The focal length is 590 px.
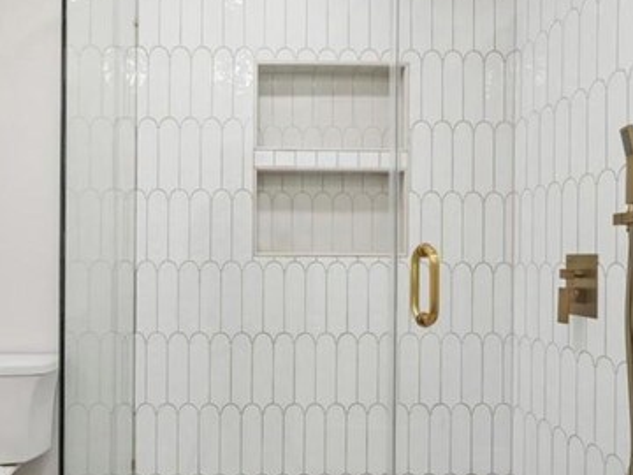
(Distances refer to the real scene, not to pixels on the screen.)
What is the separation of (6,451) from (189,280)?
3.21ft

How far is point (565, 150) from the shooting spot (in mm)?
1390

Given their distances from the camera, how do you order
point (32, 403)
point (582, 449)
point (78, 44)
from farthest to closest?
point (32, 403)
point (582, 449)
point (78, 44)

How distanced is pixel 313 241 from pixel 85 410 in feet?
2.28

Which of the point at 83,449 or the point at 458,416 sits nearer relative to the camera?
the point at 83,449

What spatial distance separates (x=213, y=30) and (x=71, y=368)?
94cm

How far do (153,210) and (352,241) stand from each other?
0.55 m

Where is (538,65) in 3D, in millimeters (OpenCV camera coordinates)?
(488, -381, 1412)

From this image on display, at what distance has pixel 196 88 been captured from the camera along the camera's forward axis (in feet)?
5.13

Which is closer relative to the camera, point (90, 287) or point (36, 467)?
point (90, 287)

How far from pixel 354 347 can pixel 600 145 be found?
0.71m

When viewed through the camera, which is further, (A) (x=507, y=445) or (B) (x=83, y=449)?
(A) (x=507, y=445)

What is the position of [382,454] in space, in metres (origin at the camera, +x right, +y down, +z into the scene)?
(0.16, 0.54, 1.51)

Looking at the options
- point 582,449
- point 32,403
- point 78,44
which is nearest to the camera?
point 78,44

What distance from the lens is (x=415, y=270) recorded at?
1478 millimetres

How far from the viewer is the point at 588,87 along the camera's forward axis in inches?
53.9

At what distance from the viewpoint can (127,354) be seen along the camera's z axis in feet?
5.10

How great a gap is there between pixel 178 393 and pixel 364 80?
96 cm

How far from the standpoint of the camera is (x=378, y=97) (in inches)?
61.5

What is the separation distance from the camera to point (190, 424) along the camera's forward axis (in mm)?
1544

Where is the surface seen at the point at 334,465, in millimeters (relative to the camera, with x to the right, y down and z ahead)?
(43, 583, 1523)

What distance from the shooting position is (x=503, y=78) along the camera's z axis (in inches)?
56.7

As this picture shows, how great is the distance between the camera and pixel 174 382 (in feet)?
5.15
